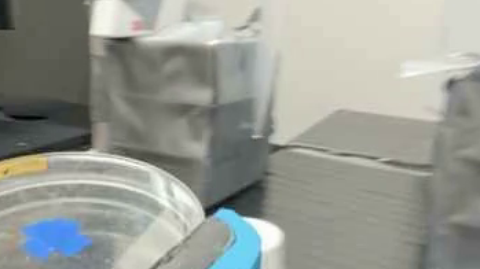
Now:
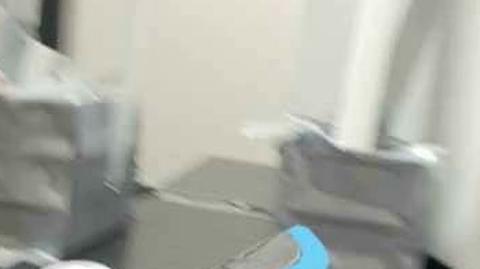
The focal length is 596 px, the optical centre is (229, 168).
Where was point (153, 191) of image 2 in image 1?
[286, 146]
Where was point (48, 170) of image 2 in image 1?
[187, 118]
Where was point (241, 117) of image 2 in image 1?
[370, 62]
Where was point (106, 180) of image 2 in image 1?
[246, 129]
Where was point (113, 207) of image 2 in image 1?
[252, 159]
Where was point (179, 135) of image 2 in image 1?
[303, 83]
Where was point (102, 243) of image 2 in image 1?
[238, 196]
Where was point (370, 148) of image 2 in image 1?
out of view
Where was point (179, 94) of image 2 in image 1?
[303, 40]
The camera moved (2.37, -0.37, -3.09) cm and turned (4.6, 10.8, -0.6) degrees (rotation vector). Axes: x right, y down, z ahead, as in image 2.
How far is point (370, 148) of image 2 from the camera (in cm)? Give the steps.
Match in image 1: out of view, so can't triangulate
Depth ≈ 34.1 cm
